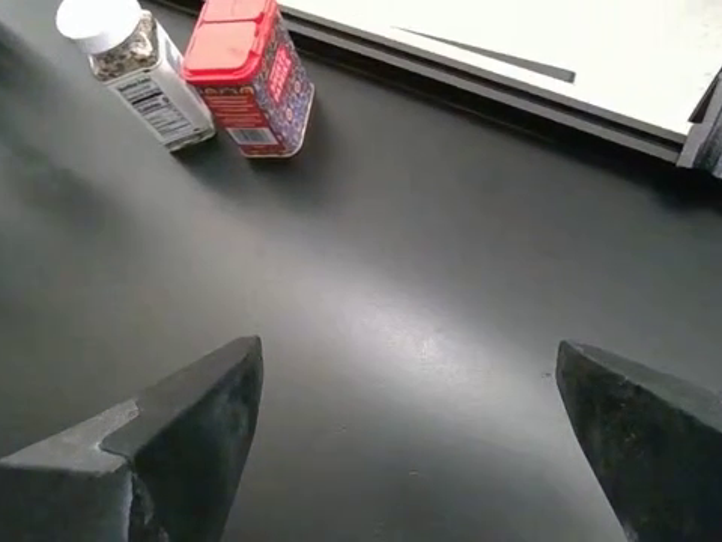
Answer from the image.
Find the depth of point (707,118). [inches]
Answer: 10.1 inches
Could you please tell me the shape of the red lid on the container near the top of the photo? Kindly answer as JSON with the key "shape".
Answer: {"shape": "rectangular with rounded corners"}
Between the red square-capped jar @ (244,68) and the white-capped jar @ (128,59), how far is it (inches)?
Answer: 3.1 inches
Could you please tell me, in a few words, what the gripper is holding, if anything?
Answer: It is holding nothing.
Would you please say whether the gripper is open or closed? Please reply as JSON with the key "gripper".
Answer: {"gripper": "open"}
